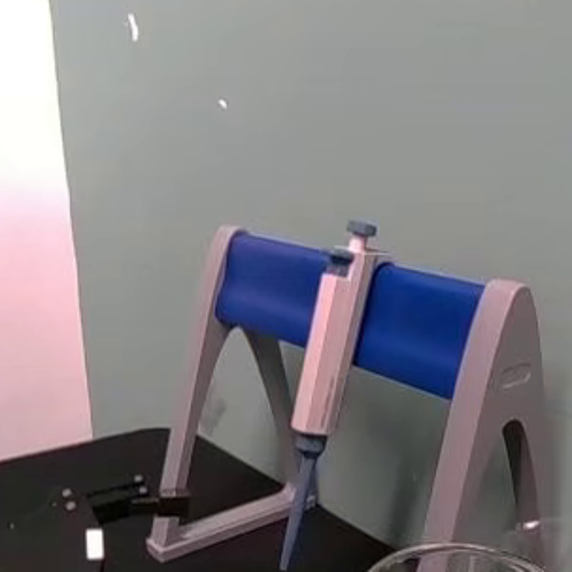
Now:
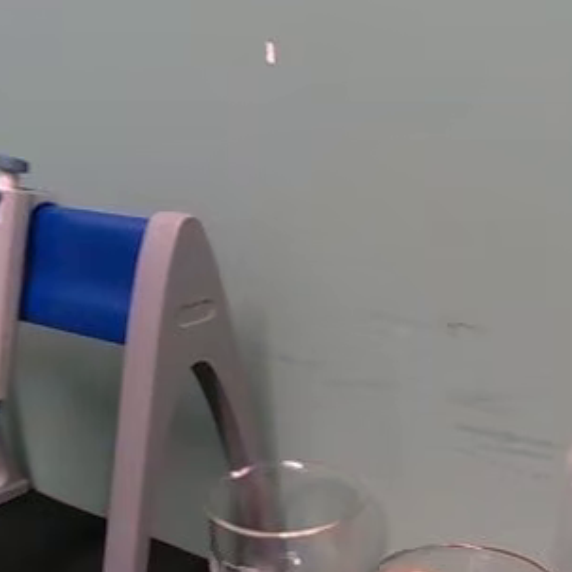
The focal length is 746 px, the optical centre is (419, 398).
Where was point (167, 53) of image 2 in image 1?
[501, 124]
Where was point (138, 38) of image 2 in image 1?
[475, 110]
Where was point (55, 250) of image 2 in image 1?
[392, 306]
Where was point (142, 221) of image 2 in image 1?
[478, 287]
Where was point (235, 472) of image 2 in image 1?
[527, 524]
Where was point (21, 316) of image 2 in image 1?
[354, 362]
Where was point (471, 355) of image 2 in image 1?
out of view
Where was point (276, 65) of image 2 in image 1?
out of view
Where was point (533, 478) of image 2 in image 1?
out of view
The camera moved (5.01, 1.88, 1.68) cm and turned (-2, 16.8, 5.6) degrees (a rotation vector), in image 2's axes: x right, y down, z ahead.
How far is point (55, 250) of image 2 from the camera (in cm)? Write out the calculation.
Match in image 1: (392, 306)
Lens distortion: small
Corrected for the turn = (392, 306) rotated by (2, -16.8, -5.6) degrees = (153, 288)
Parallax in x = 153 - 55 = 98 px
Pixels from centre = 153 - 419 = -266 px
Depth = (focal length * move right - pixels from centre * move ahead) / parallax = (746 * 5.01 - (-266) * 1.68) / 98 = (3737.46 - (-446.88)) / 98 = 4184.34 / 98 = 42.7 cm
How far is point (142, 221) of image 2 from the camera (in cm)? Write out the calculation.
Match in image 1: (478, 287)
Lens distortion: small
Corrected for the turn = (478, 287) rotated by (2, -16.8, -5.6) degrees = (244, 263)
Parallax in x = 244 - 142 = 102 px
Pixels from centre = 244 - 419 = -175 px
Depth = (focal length * move right - pixels from centre * move ahead) / parallax = (746 * 5.01 - (-175) * 1.68) / 102 = (3737.46 - (-294)) / 102 = 4031.46 / 102 = 39.5 cm
